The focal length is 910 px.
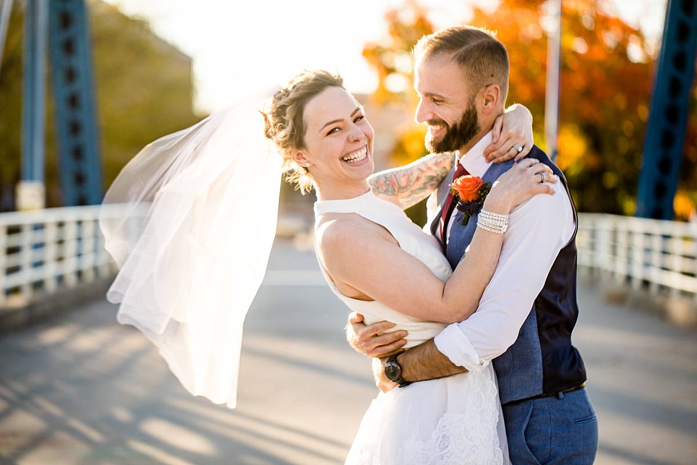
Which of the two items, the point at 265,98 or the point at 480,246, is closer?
the point at 480,246

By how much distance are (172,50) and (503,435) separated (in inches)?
1599

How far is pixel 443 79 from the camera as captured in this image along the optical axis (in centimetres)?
313

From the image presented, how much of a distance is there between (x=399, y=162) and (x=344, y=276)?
27077mm

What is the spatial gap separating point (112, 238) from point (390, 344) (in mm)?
1719

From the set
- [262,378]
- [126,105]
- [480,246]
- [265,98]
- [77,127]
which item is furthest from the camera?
[126,105]

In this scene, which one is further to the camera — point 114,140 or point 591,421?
point 114,140

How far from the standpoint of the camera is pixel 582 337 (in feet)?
36.2

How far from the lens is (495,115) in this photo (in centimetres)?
329

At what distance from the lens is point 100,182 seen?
17.2m

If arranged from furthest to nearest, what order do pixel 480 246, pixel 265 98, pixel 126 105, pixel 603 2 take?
pixel 126 105 → pixel 603 2 → pixel 265 98 → pixel 480 246

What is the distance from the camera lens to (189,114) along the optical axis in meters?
37.8

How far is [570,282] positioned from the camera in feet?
10.1

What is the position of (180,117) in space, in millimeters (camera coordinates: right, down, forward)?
(-6828, -4658, 37125)

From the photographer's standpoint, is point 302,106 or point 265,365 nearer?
point 302,106

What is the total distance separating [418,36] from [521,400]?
24.4m

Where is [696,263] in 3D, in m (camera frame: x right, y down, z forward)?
(5.79, 0.51, 15.23)

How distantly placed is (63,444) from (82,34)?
11.2 metres

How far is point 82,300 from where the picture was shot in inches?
564

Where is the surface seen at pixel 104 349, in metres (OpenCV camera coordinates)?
(-2.68, 1.28, 10.05)

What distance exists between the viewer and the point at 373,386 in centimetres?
809

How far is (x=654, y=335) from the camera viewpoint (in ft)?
37.1

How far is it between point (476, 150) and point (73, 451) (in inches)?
155
